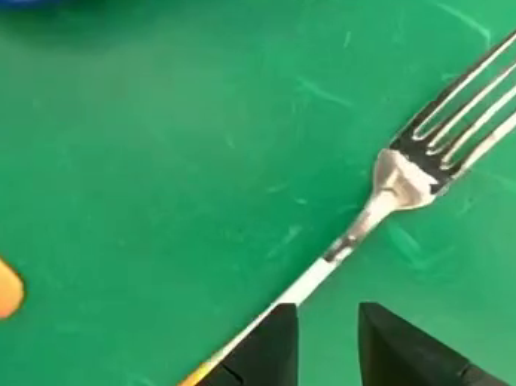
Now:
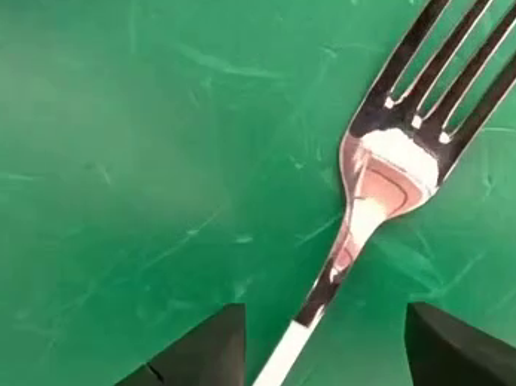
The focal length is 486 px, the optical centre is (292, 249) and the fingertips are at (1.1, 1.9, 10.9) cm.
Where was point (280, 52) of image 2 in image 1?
[355, 91]
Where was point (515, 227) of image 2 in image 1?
[477, 237]
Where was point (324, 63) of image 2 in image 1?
[380, 103]
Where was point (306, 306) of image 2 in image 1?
[331, 251]
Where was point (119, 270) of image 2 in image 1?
[220, 203]
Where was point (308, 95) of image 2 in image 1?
[365, 121]
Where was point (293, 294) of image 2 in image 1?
[325, 242]
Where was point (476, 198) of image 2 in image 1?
[457, 211]
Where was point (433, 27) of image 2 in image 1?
[452, 96]
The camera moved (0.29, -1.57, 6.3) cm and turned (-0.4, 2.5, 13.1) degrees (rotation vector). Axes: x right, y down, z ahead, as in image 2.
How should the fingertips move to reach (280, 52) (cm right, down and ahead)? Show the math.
Same point in image 1: (355, 91)
Lens distortion: small
With the camera's turn undone = (355, 91) rotated by (0.4, -2.5, -13.1) degrees = (296, 80)
Shift in y = 80 − 52 = 28 px
Pixels from centre = 80 − 249 = -169 px
Depth = (focal length × move down − pixels from centre × move ahead) / shift = (486 × (-1.57) − (-169) × 6.3) / 28 = (-763.02 − (-1064.7)) / 28 = 301.68 / 28 = 10.8 cm
Right of the camera = (x − centre x) × depth / focal length = (280 − 292) × 10.8 / 486 = -0.3 cm
Down from the camera = (y − centre y) × depth / focal length = (52 − 249) × 10.8 / 486 = -4.4 cm
From the fingertips = (right, down, depth) − fingertips = (-0.3, -4.4, 10.8) − (1.1, 1.9, 10.9) = (-1.4, -6.3, -0.1) cm
If I closed now, would that point be between the fingertips? no
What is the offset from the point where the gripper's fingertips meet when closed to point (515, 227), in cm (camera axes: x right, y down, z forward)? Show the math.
Same point in image 1: (477, 237)
Lens distortion: small
With the camera's turn undone = (477, 237) rotated by (0.4, -2.5, -13.1) degrees = (446, 195)
Shift in x = 446 − 515 = -69 px
Pixels from centre = 446 − 292 = 154 px
Depth = (focal length × move right − pixels from centre × move ahead) / shift = (486 × 0.29 − 154 × 6.3) / (-69) = (140.94 − 970.2) / (-69) = -829.26 / (-69) = 12.0 cm
Right of the camera = (x − centre x) × depth / focal length = (515 − 292) × 12.0 / 486 = 5.5 cm
Down from the camera = (y − centre y) × depth / focal length = (227 − 249) × 12.0 / 486 = -0.5 cm
From the fingertips = (right, down, depth) − fingertips = (5.5, -0.5, 12.0) − (1.1, 1.9, 10.9) = (4.4, -2.4, 1.1) cm
If I closed now, would that point be between the fingertips? no
